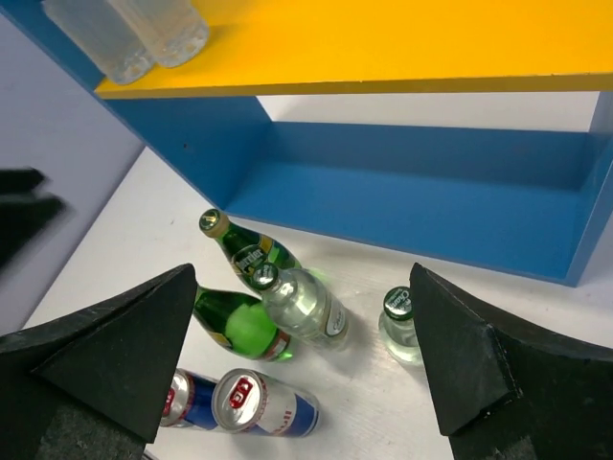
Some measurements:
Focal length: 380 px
fingers to the can @ (254, 402) forward along the approach axis (mm) ... 9
fingertips to the green bottle @ (235, 318) along approach axis (mm) ... 97
side offset from the jaws to the can @ (254, 402) (mm) ... left by 46
left or right from the jaws to the green bottle @ (235, 318) ... left
